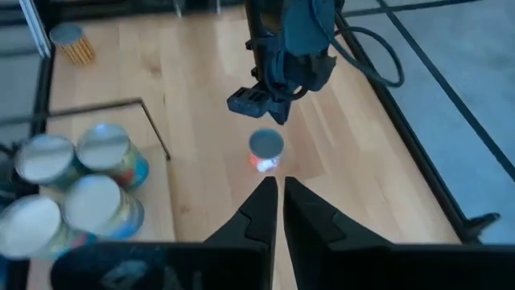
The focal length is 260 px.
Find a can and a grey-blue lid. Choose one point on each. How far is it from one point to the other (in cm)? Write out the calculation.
Can: pixel (109, 155), depth ≈ 35.1 cm
Grey-blue lid: pixel (265, 142), depth ≈ 46.5 cm
Offset across the image ≈ 21.5 cm
Depth offset = 46.5 - 35.1 = 11.4 cm
Total distance = √(offset across the image² + depth offset²) = √(21.5² + 11.4²) = 24.3 cm
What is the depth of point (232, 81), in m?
0.604
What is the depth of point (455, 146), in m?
1.560
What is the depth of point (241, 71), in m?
0.620
